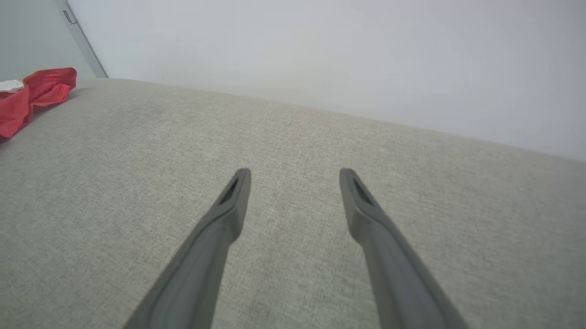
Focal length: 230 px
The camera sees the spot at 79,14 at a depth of 0.612 m.
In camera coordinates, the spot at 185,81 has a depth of 0.604 m.
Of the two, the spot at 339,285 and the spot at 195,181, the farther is the spot at 195,181.
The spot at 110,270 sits 0.141 m from the camera.
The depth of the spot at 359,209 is 0.083 m.
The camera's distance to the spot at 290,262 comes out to 0.143 m.
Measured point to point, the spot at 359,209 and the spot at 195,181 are 0.160 m apart.
